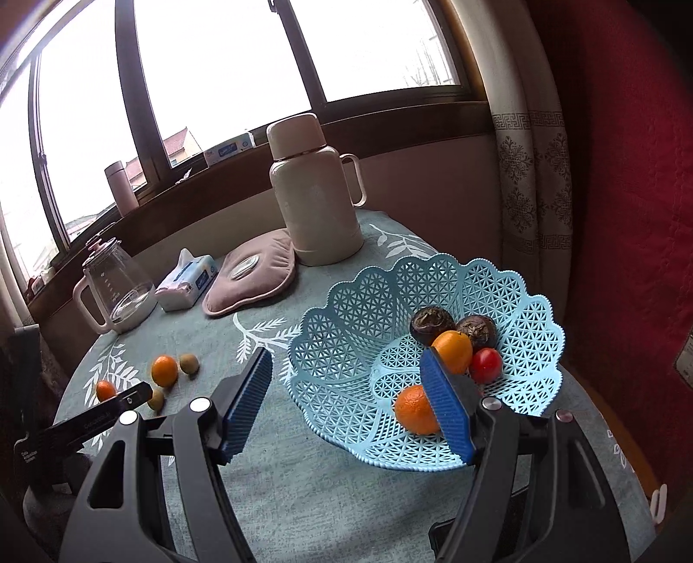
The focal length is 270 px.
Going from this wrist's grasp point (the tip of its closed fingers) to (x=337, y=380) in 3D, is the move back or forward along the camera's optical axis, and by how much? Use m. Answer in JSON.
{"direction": "forward", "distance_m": 0.088}

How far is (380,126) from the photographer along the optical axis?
0.60 meters

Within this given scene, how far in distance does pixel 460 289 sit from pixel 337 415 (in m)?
0.17

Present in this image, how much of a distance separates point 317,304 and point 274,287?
7.5 centimetres

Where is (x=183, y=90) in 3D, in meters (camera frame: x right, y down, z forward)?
(-0.492, -0.596, 0.541)

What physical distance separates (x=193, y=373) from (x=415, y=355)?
0.27 metres

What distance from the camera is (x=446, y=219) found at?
30.39 inches

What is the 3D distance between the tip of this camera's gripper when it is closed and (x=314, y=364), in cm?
9.6

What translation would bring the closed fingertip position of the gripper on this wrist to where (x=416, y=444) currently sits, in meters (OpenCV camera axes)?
(0.049, 0.073, 0.025)

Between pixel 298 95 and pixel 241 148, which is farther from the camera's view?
pixel 298 95

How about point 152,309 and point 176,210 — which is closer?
point 152,309

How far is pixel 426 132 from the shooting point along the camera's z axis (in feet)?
2.08

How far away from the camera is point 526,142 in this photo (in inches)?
21.44

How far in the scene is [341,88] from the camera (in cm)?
64.3

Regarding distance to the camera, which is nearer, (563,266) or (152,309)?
(152,309)

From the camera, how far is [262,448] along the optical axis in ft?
0.63

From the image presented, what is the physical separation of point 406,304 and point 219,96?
793 millimetres

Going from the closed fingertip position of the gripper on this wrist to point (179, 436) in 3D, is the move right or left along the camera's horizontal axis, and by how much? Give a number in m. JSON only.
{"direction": "left", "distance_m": 0.048}

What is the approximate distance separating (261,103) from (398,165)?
448mm

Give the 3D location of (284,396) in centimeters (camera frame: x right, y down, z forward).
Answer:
(-5.7, 10.8, 23.6)

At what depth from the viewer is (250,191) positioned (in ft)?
2.00

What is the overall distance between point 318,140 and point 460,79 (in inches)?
28.03

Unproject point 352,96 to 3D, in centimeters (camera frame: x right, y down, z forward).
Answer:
(2.7, -55.2, 64.3)

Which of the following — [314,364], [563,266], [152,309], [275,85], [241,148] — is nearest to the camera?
[314,364]

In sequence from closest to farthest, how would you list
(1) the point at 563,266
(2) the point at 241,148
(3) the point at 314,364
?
(3) the point at 314,364
(2) the point at 241,148
(1) the point at 563,266

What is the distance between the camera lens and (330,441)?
134mm

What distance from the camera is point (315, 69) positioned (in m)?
0.58
